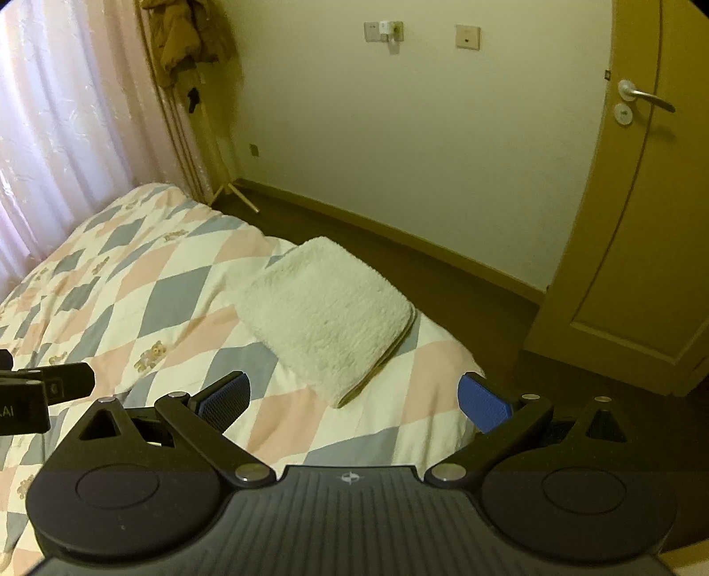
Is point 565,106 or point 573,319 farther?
point 573,319

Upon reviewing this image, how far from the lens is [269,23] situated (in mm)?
1212

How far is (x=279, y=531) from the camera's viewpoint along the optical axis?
0.136 feet

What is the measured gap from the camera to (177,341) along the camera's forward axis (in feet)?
2.061

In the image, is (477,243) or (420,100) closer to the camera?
(420,100)

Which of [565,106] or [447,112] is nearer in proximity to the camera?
[565,106]

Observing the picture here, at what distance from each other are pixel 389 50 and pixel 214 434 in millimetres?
1430

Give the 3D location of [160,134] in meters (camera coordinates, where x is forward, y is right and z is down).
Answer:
(1.572, -1.176, -1.011)

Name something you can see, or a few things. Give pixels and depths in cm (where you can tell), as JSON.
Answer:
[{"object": "wooden door", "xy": [643, 200]}, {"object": "coat stand", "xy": [228, 183], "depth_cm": 210.5}]

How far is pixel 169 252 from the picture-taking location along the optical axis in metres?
0.735

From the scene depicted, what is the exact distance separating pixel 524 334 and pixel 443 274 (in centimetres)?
49.2

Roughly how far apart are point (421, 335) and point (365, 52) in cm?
122.7

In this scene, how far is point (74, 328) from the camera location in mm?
679

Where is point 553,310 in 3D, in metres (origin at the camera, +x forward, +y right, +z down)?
(1.003, 0.699, 0.033)

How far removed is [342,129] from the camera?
146.2 cm

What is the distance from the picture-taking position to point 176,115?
62.65 inches

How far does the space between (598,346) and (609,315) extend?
0.155 m

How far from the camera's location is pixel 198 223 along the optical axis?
2.772 feet
